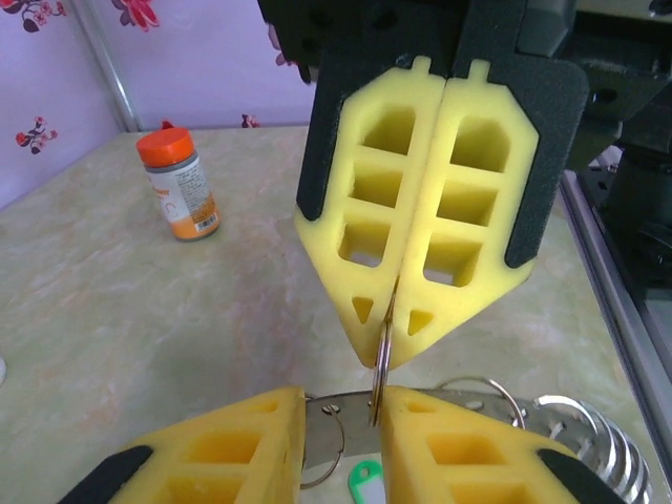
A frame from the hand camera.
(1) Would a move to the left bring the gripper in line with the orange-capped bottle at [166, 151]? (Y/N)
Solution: Y
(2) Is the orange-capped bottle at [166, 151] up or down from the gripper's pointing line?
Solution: down
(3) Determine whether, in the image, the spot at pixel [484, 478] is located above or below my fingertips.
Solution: below
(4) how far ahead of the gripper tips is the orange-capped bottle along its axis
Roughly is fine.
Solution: 0.31 m
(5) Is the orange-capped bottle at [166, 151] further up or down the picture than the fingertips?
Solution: up
